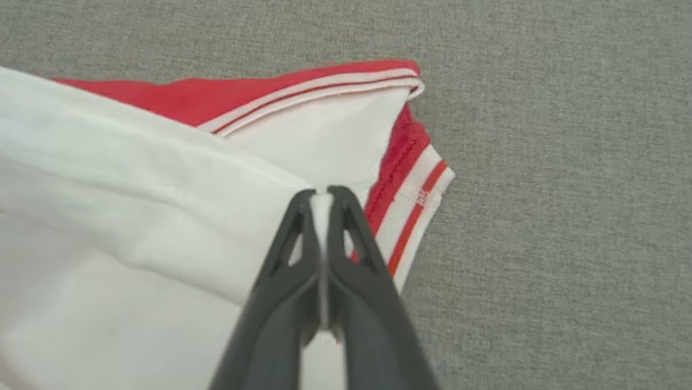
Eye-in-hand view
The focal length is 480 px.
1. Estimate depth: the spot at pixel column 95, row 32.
About 20.4 centimetres
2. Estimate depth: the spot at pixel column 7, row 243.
About 14.8 centimetres
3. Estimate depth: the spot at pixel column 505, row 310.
About 17.9 centimetres
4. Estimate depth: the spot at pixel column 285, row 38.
About 20.9 centimetres
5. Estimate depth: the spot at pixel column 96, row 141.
About 11.8 centimetres
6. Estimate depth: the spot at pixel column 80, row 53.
About 20.0 centimetres
